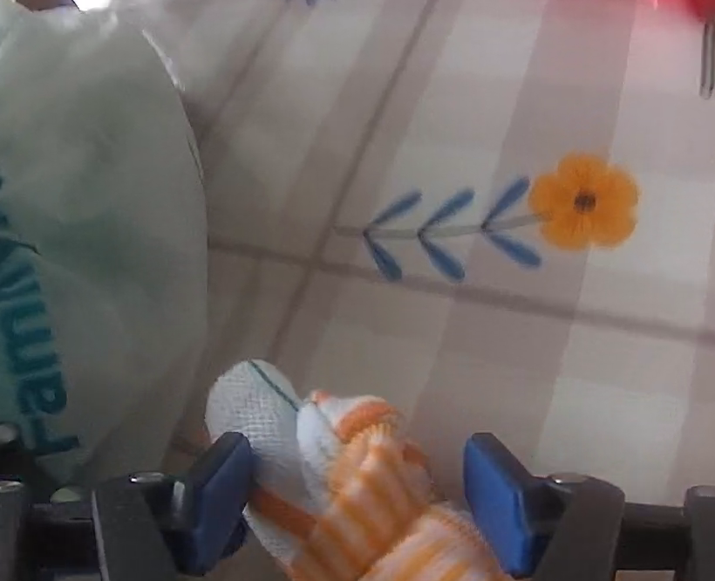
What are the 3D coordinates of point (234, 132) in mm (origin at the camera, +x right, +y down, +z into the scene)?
(-51, -66, 263)

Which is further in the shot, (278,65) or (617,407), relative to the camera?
(278,65)

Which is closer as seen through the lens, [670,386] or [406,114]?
[670,386]

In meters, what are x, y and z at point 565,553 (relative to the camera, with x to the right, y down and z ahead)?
(0.026, 0.032, 0.072)

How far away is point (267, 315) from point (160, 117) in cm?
8.4

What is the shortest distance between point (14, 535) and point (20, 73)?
18.6cm

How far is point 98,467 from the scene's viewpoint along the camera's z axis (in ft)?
0.64

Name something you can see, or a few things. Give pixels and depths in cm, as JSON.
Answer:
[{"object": "checked bedsheet", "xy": [520, 51], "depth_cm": 23.4}, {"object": "white plastic bag", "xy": [16, 216], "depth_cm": 18.4}]

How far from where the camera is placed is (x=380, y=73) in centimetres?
25.2

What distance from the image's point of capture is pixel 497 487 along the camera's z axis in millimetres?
102

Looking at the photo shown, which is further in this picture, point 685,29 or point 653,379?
point 685,29

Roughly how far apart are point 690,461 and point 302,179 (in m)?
0.16

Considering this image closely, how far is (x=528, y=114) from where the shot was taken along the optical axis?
0.22m

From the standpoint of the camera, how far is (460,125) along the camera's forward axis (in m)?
0.22

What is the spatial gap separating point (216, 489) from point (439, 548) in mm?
41

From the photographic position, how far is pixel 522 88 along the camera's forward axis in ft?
0.73

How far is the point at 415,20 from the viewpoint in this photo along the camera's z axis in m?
0.27

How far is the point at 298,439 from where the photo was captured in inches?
5.10
